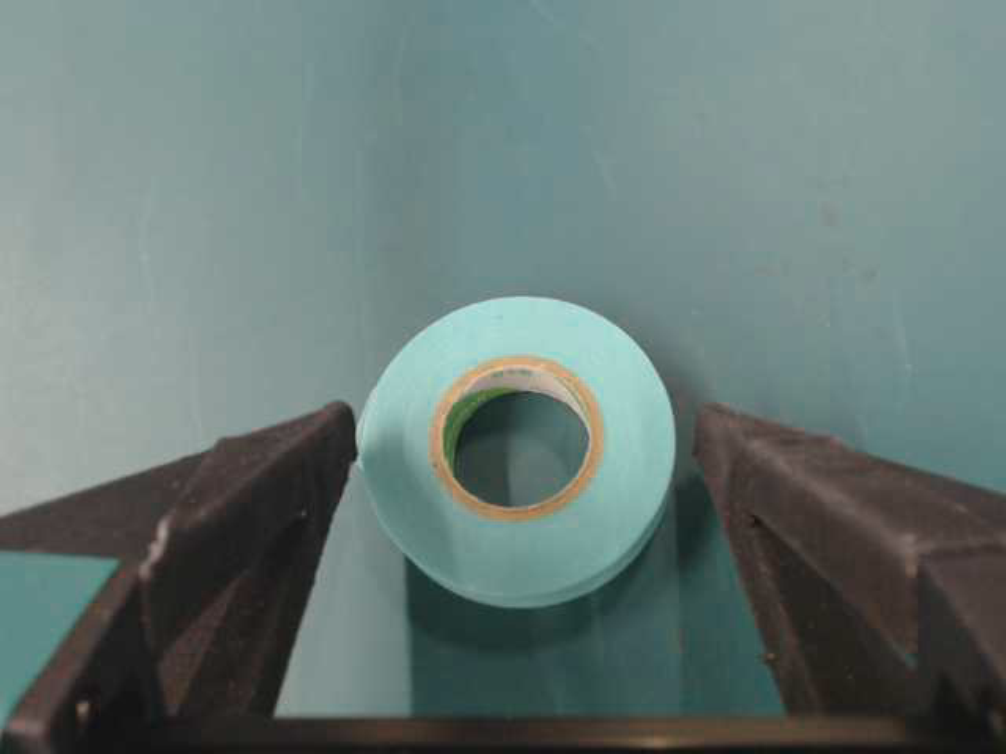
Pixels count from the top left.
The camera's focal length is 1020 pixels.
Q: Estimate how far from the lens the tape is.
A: 6.5 inches
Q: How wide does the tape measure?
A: 2.1 inches
